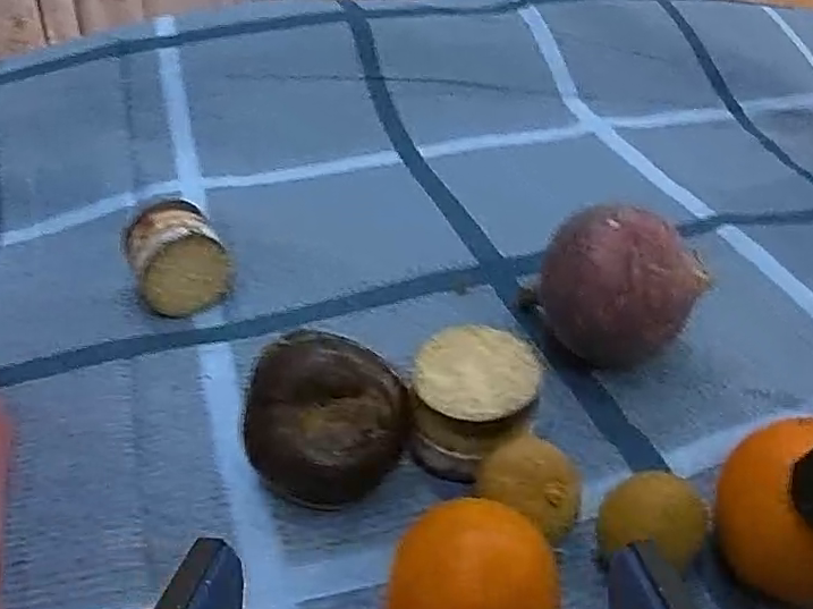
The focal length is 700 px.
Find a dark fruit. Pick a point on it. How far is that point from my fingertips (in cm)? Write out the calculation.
Where the fingertips would meet: at (419, 553), depth ≈ 13.1 cm
Dark fruit: at (329, 415), depth ≈ 16.6 cm
Ahead = object depth - fingertip depth = 16.6 - 13.1 = 3.5 cm
Right of the fingertips ≈ -2.2 cm
Down from the fingertips ≈ -2.4 cm
Distance = sqrt(ahead^2 + right^2 + down^2) = sqrt(3.5^2 + (-2.2)^2 + (-2.4)^2) = 4.8 cm
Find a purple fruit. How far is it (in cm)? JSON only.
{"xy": [618, 278], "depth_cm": 18.8}
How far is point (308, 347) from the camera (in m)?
0.173
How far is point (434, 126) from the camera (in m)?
0.340
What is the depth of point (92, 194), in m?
0.297
